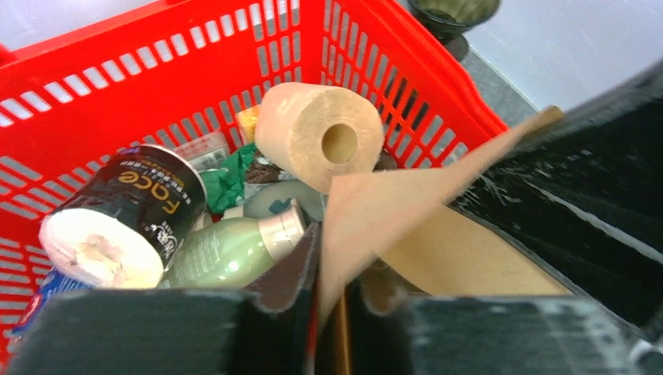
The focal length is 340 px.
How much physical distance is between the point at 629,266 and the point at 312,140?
26.5 centimetres

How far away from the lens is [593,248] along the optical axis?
9.8cm

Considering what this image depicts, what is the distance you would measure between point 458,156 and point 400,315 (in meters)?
0.27

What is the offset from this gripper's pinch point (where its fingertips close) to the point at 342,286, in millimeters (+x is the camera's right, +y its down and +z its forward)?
(3, 8, -58)

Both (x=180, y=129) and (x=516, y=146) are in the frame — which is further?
(x=180, y=129)

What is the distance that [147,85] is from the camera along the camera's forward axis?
330mm

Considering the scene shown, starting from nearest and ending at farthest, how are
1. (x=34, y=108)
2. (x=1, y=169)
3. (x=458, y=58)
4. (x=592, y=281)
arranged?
(x=592, y=281) → (x=34, y=108) → (x=1, y=169) → (x=458, y=58)

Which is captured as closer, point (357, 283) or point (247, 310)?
point (247, 310)

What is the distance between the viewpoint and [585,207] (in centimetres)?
9.7

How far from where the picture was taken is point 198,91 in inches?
14.55

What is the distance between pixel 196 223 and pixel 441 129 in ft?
0.92

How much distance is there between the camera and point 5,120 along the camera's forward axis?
11.30 inches

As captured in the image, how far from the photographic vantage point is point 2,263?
33.5cm

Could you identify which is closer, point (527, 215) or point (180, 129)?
point (527, 215)

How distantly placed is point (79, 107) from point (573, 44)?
0.64 m

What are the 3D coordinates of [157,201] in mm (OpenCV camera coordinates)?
(-155, 12, 290)

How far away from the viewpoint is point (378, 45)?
309 mm

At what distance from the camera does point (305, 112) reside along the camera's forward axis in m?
0.31

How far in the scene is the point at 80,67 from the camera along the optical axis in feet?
0.93

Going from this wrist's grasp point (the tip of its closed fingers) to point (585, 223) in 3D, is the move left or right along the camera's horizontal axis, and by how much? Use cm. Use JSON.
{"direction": "right", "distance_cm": 7.4}

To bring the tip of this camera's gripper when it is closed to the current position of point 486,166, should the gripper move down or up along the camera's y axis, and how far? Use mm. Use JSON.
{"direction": "up", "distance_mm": 26}

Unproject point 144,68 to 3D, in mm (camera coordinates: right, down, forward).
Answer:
(-181, -113, 314)

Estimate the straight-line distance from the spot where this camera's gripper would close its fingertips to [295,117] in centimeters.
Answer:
18.9

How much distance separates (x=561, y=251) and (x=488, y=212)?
27 mm

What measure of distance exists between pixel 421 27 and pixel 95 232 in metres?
0.31

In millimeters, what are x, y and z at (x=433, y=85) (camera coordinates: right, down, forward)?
(79, -84, 274)

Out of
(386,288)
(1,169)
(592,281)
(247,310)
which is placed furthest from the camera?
(1,169)
